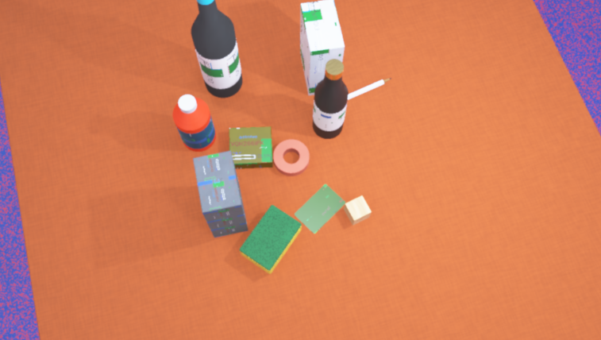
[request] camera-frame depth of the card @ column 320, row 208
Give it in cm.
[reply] approx. 119.8 cm
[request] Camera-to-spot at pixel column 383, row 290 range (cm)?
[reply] approx. 114.7 cm
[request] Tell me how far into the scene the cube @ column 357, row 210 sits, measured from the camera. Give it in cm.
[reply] approx. 116.2 cm
